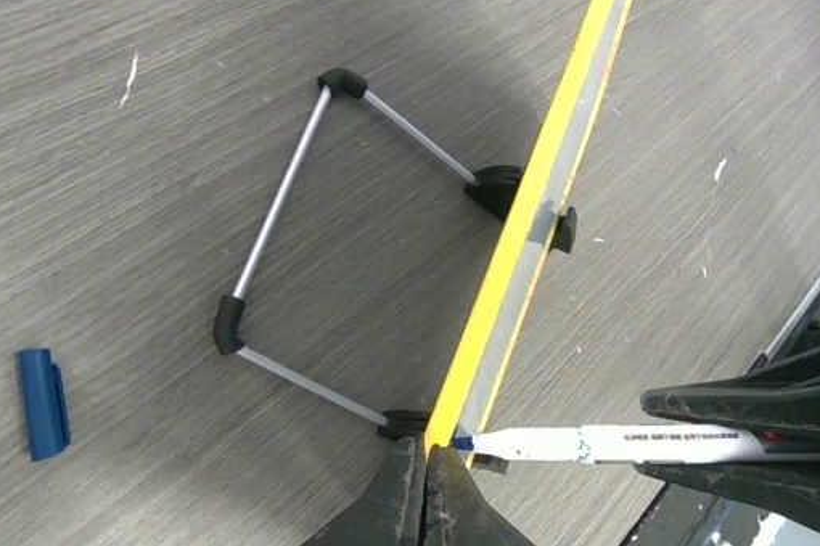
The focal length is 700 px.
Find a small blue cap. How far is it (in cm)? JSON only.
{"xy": [42, 403], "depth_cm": 25.9}
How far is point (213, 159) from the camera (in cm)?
31.0
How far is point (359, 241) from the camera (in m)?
0.353
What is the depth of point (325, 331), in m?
0.341
